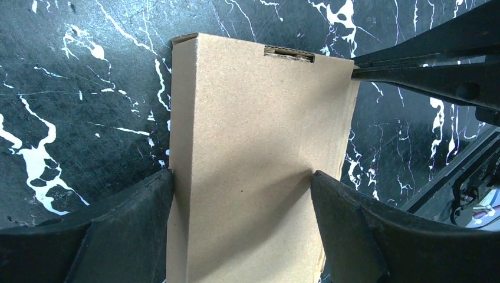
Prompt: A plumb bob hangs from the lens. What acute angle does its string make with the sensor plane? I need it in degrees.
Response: 57 deg.

